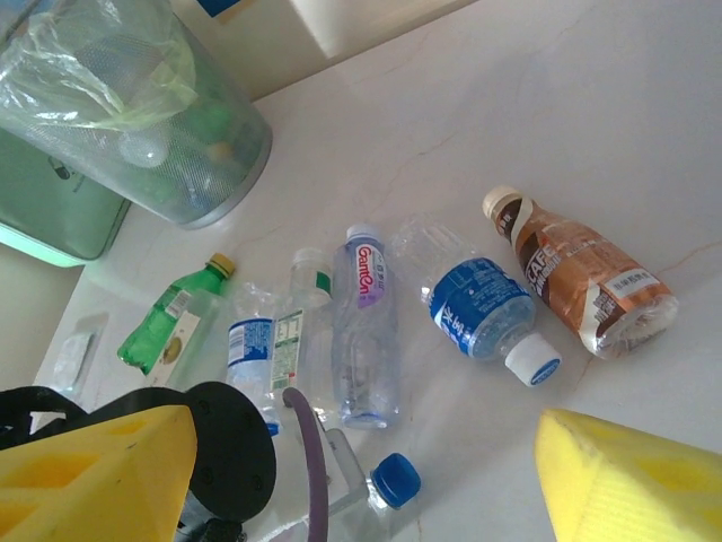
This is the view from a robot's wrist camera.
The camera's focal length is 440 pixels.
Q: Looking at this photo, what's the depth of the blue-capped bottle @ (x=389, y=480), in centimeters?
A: around 30.5 centimetres
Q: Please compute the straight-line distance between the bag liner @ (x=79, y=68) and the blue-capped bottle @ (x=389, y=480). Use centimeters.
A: around 46.1 centimetres
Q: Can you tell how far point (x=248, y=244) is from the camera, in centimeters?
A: around 56.8 centimetres
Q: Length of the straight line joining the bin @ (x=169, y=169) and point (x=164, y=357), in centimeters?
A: around 24.0 centimetres
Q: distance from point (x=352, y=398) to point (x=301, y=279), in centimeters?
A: around 13.6 centimetres
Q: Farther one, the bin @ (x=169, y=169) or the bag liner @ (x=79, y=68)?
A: the bin
